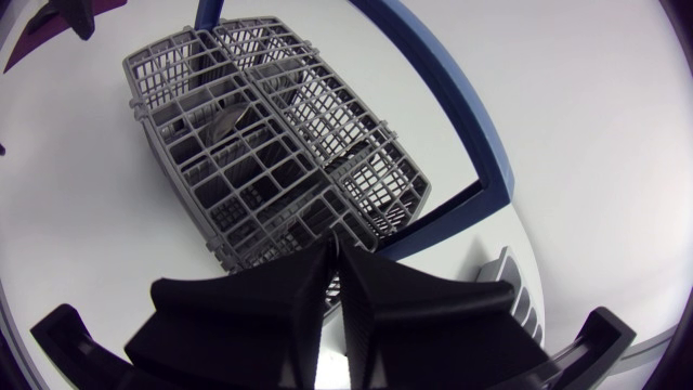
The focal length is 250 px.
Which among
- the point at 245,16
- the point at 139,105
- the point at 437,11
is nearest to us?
the point at 139,105

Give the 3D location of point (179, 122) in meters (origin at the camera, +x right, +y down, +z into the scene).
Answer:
(-0.093, -0.035, 0.121)

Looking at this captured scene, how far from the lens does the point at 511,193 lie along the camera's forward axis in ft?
0.235

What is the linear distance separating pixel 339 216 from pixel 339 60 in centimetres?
36.0

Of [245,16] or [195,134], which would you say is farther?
[245,16]

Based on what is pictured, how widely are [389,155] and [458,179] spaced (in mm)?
305

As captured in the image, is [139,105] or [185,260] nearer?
[139,105]

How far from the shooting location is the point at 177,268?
18.0 cm

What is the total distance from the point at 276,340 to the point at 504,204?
8.0cm

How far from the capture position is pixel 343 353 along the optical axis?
0.213 metres

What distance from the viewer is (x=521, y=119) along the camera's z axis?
1.402 feet

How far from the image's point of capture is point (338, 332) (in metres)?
0.221

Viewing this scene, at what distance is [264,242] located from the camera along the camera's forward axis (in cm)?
11.5

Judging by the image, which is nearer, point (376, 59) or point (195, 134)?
point (195, 134)

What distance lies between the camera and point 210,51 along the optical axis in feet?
0.464

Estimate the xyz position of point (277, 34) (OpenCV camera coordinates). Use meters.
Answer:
(-0.052, -0.132, 0.186)

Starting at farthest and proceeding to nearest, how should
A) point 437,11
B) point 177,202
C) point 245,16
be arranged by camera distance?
point 437,11 → point 245,16 → point 177,202

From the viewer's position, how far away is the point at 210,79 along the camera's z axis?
0.142m

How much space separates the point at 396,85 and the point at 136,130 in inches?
17.61

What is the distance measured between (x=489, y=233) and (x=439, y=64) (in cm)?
45.9

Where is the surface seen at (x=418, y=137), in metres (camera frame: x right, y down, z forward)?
(0.144, -0.080, 0.413)

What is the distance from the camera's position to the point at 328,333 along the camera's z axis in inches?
8.53

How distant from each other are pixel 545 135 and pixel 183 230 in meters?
0.659
